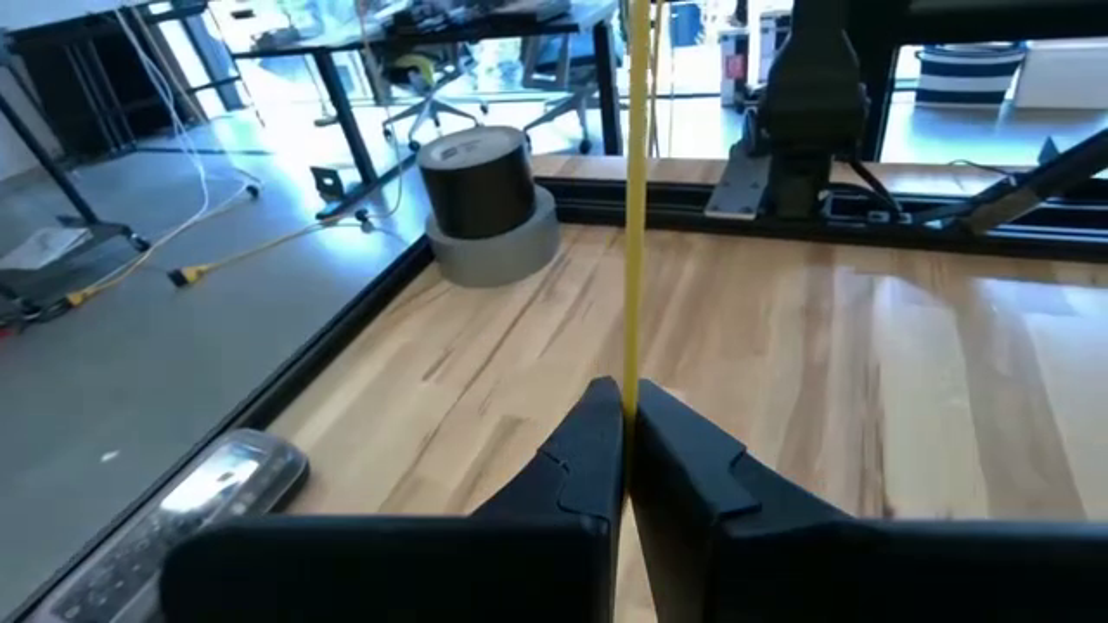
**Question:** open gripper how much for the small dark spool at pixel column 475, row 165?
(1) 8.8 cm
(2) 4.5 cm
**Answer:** 1

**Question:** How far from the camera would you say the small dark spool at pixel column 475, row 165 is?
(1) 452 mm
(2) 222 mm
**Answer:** 1

